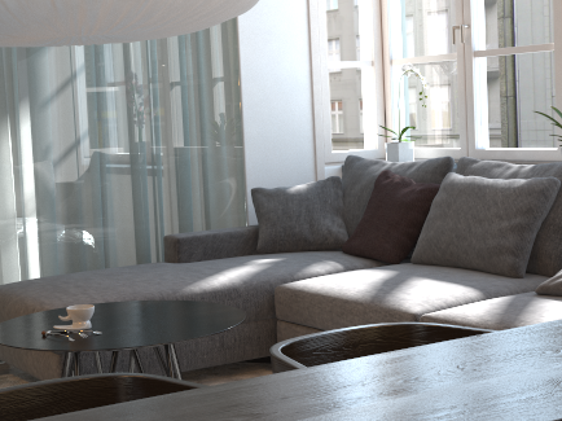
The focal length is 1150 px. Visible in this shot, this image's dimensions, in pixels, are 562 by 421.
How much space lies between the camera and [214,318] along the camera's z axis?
3.78 m

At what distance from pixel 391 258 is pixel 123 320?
65.9 inches

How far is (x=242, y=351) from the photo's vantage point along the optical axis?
4820 mm

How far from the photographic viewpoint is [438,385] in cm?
193

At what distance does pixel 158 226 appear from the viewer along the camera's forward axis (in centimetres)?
586

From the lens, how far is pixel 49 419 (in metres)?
1.82

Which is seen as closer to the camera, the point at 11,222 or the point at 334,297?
the point at 334,297

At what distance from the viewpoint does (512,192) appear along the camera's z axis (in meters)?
4.68

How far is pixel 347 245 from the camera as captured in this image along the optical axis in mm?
5433

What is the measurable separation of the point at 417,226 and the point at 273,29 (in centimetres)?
159

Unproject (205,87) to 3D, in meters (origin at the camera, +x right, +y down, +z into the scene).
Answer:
(-0.40, -0.64, 5.96)

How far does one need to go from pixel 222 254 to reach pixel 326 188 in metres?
0.63

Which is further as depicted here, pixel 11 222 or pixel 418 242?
pixel 11 222

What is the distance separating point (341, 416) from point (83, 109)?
4.07 m

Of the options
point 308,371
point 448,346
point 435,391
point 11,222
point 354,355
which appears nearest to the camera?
point 435,391

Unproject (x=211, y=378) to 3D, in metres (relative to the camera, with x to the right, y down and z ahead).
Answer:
(-0.30, 0.72, 4.89)

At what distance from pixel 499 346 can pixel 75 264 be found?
12.2ft

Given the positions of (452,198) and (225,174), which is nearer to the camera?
(452,198)

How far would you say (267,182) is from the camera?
6.19 metres

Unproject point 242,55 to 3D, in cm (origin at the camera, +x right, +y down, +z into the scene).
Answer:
(-20, -82, 607)

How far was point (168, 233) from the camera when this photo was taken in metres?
5.89

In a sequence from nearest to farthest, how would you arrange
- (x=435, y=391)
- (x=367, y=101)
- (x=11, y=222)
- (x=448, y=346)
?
(x=435, y=391)
(x=448, y=346)
(x=11, y=222)
(x=367, y=101)

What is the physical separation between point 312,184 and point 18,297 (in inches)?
66.5
